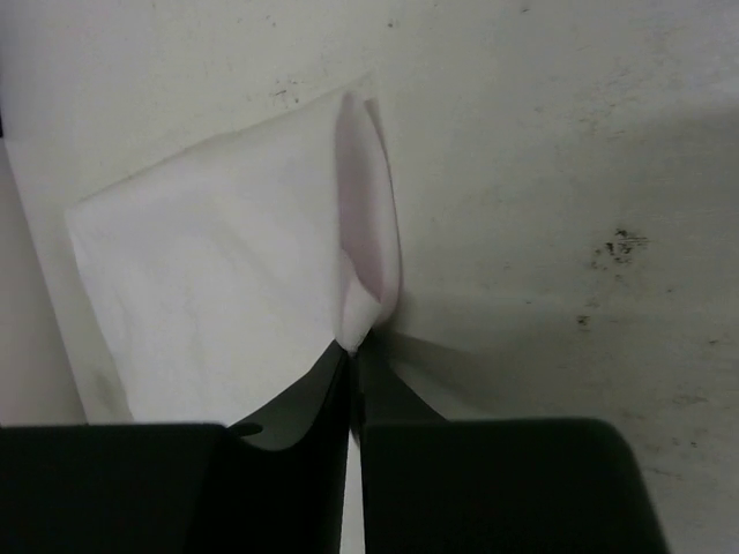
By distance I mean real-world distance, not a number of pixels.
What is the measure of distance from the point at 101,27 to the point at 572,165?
0.906 ft

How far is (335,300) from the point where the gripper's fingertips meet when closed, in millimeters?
15

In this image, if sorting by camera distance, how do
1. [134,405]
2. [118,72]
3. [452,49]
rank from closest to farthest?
1. [452,49]
2. [118,72]
3. [134,405]

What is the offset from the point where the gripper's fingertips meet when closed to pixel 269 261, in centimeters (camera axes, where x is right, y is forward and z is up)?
(-3.5, 2.8, 2.7)

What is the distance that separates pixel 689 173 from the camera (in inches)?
3.08

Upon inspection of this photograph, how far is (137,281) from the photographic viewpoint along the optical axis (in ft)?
0.96

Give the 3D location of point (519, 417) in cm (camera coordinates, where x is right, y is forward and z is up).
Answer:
(3.8, 11.7, -3.5)

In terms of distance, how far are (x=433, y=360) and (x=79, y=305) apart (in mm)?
488

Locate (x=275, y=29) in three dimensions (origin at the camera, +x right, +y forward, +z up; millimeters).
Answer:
(-31, 147, 82)

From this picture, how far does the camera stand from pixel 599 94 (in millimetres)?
85

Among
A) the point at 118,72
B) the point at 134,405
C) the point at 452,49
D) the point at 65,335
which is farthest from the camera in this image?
the point at 65,335

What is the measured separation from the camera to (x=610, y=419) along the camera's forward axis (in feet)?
0.33

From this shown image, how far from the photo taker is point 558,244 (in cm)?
9.8

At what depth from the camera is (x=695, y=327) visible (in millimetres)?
83

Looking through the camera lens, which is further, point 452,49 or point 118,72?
point 118,72

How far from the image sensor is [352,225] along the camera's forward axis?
0.14 metres

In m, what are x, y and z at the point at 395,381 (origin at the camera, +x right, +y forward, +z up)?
(0.005, 0.100, -0.022)

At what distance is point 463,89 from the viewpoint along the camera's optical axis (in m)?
0.10

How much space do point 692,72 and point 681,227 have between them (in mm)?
26

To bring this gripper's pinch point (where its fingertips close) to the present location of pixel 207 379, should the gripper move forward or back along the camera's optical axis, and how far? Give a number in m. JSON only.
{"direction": "forward", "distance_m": 0.100}

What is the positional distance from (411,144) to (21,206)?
0.74 metres

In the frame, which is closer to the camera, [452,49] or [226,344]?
[452,49]

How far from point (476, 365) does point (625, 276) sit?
0.150 ft

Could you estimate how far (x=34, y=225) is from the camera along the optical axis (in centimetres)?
56.5

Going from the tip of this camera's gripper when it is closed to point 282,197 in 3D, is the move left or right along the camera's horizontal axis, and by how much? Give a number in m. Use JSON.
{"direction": "left", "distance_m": 0.027}

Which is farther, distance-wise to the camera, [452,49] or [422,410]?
[452,49]

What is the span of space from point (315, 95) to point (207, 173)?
7.7 centimetres
